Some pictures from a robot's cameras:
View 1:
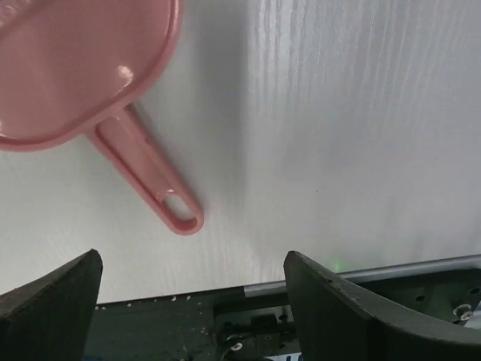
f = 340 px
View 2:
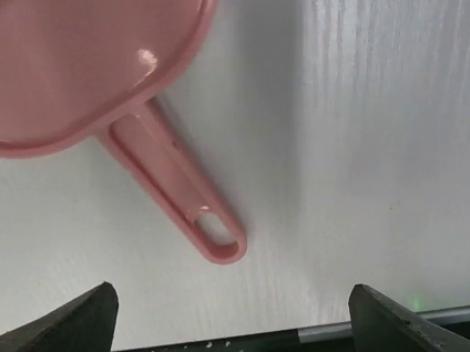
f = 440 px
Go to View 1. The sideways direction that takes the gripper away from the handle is right.
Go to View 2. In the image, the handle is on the left.
